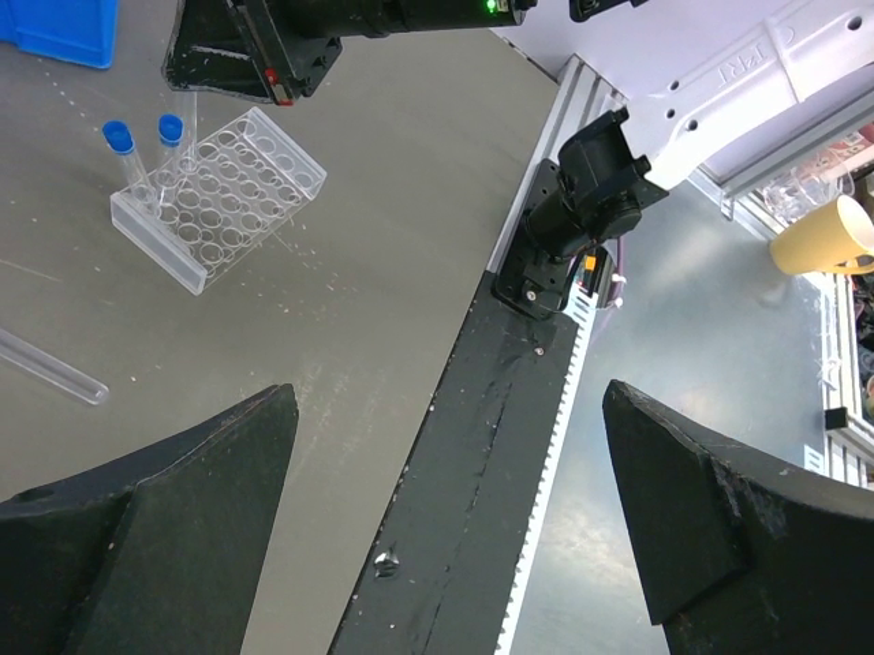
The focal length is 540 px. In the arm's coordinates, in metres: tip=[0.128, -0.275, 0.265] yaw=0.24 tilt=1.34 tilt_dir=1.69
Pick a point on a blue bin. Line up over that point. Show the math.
Blue bin: at (68, 30)
Where the gripper would land: (280, 499)
Error right in the image ≈ -0.191 m
Error up in the image ≈ 0.295 m
Image right, in the arm's axes = (cos(yaw), sin(yaw)) = (cos(0.24), sin(0.24)) = (0.971, 0.238)
Image up, in the arm's axes = (-sin(yaw), cos(yaw)) = (-0.238, 0.971)
Move = error right · image right + error up · image up = -0.191 · (0.971, 0.238) + 0.295 · (-0.238, 0.971) = (-0.256, 0.241) m
New position = tip + move = (0.128, -0.275) + (-0.256, 0.241) = (-0.128, -0.034) m
Distance to move = √((-0.256)² + 0.241²) = 0.352 m
Lined up already (within 0.02 m)? 0.352 ≥ 0.02, so no
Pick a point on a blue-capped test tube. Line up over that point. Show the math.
Blue-capped test tube: at (116, 133)
Where the gripper would land: (280, 499)
Error right in the image ≈ -0.132 m
Error up in the image ≈ 0.177 m
Image right, in the arm's axes = (cos(yaw), sin(yaw)) = (cos(0.24), sin(0.24)) = (0.971, 0.238)
Image up, in the arm's axes = (-sin(yaw), cos(yaw)) = (-0.238, 0.971)
Move = error right · image right + error up · image up = -0.132 · (0.971, 0.238) + 0.177 · (-0.238, 0.971) = (-0.170, 0.140) m
New position = tip + move = (0.128, -0.275) + (-0.170, 0.140) = (-0.042, -0.135) m
Distance to move = √((-0.170)² + 0.140²) = 0.220 m
Lined up already (within 0.02 m)? 0.220 ≥ 0.02, so no
